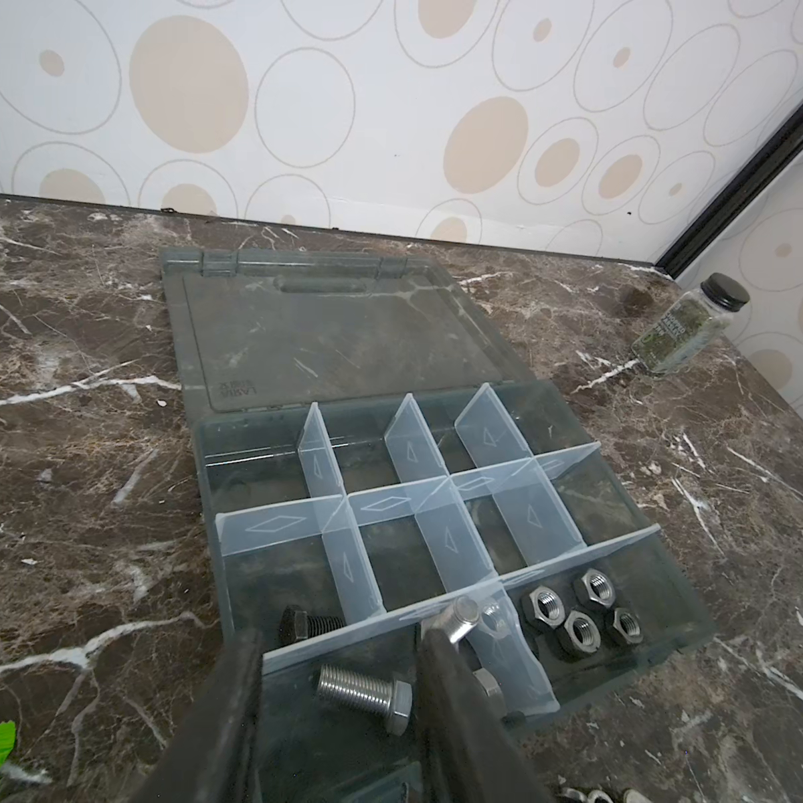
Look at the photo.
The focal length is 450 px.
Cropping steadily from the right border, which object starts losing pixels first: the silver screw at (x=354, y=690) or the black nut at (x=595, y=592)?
the black nut
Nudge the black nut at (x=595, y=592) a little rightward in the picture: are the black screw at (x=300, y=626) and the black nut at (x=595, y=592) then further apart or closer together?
further apart
